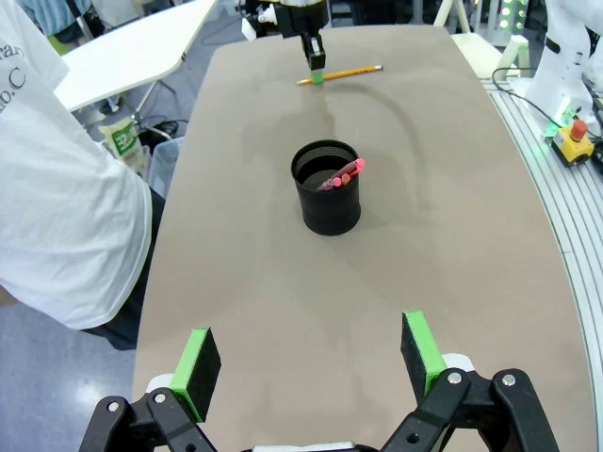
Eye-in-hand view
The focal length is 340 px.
- Let me know the depth of the slim pinkish-red pen at [347, 169]. In inches, please. No need to be exact.
- Roughly 15 in from the viewpoint.
- Distance of the slim pinkish-red pen at [347, 169] relative to the spot at [422, 411] in inches? No need to be exact.
- It's about 13 in.
- dist the spot at [111, 34] to the spot at [444, 284] in inches? No need to be exact.
- Roughly 60 in in a straight line.
- Tell me how much more distant the spot at [209, 37] is than the spot at [111, 34]. In inches, please. No need to be exact.
- Looks like 72 in.
- Estimate how far from the lens the spot at [422, 411] is. In inches, please. No need to be exact.
- Depth: 3 in.
- Who's closer to the camera, the spot at [444, 284] or the spot at [143, 124]?
- It's the spot at [444, 284].
